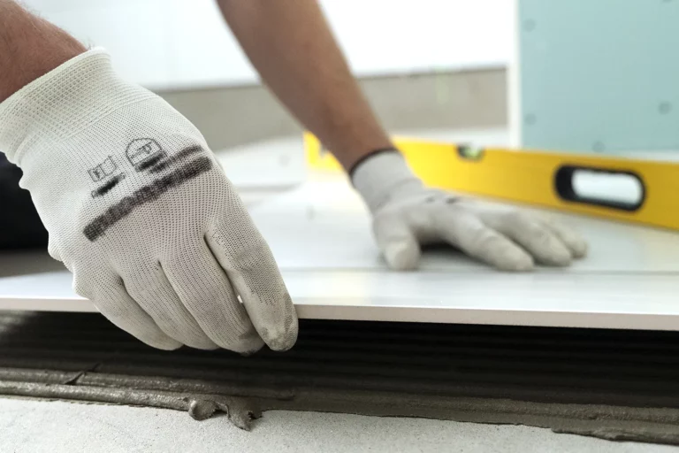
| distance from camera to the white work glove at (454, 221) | 70 centimeters |
